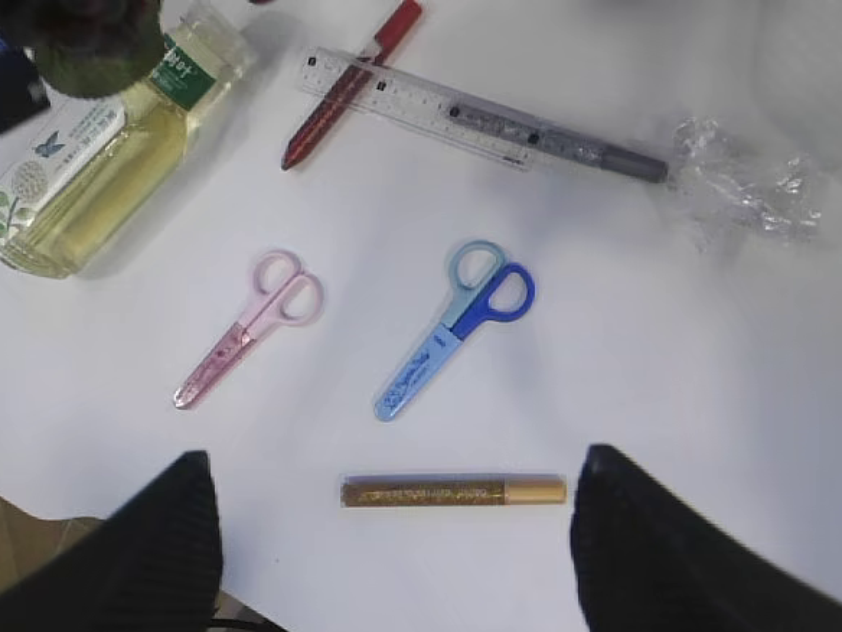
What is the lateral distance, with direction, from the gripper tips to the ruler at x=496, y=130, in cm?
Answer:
The arm's lateral step to align the jaws with the ruler at x=496, y=130 is 6.8 centimetres right.
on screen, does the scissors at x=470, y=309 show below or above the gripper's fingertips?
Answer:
The scissors at x=470, y=309 appears above the gripper's fingertips in the shot.
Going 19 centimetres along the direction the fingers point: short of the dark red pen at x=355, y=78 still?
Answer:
Yes.
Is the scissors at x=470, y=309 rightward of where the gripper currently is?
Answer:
Yes.
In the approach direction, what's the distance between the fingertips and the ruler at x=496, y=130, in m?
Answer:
Along the tool axis, the ruler at x=496, y=130 sits beyond the tool tip by 0.322 metres.
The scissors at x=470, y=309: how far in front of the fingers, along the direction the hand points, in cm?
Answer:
Only counting the approach direction, the scissors at x=470, y=309 is forward of the fingertip plane by 27.9 centimetres.
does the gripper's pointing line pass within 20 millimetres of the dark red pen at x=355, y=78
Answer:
No.
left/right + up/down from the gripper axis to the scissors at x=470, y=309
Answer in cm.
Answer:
In the end effector's frame, pointing the fingers straight at the scissors at x=470, y=309 calls for a shift of 5.2 centimetres right and 9.3 centimetres down.
